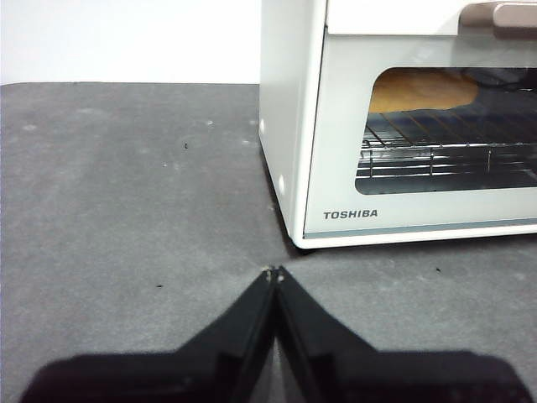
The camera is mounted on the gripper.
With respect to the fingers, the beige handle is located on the right.
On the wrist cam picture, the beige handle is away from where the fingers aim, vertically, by 8.9 centimeters up.
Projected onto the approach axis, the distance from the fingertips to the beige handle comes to 9.8 centimeters.
